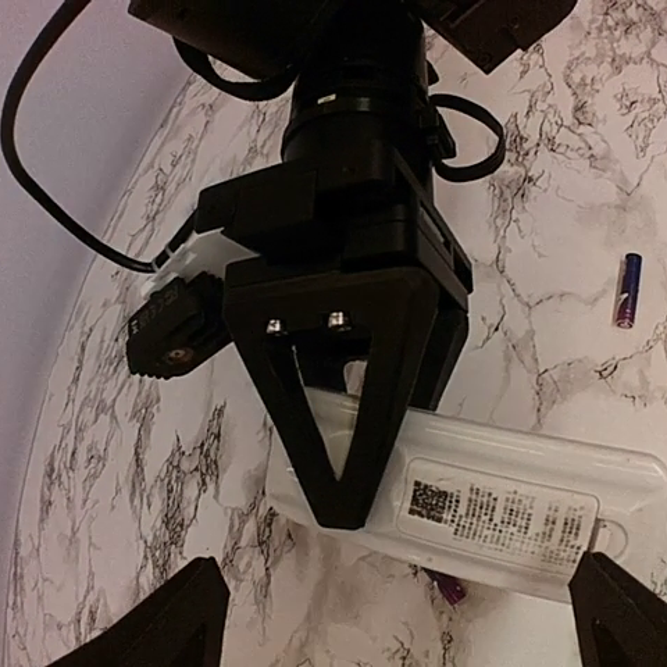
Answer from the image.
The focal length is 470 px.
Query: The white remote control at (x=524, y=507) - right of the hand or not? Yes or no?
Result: yes
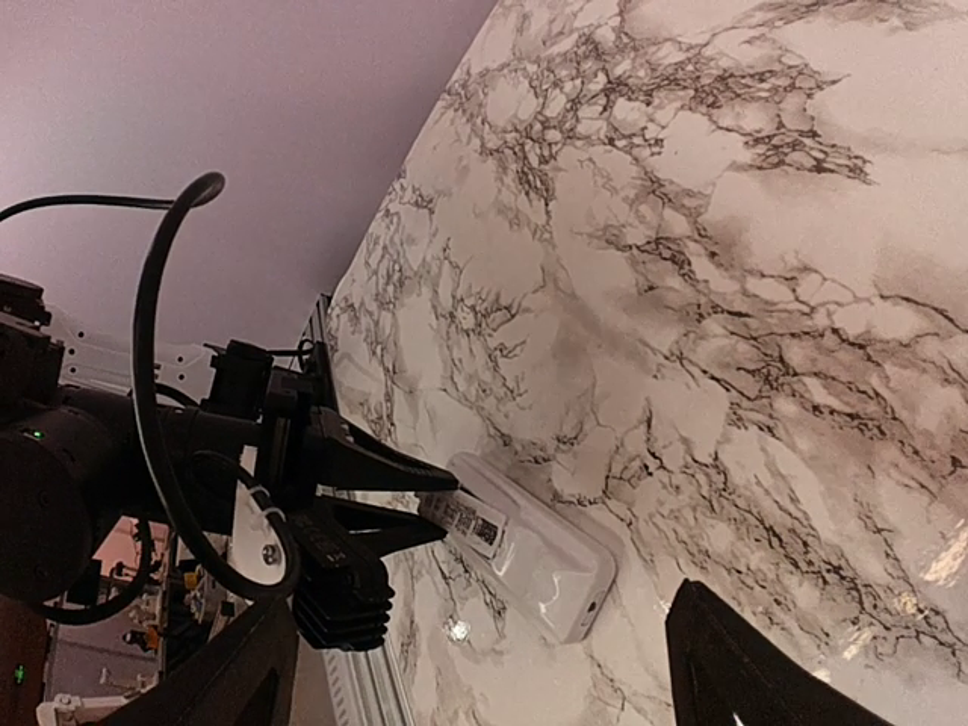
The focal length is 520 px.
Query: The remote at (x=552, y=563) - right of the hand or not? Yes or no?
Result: yes
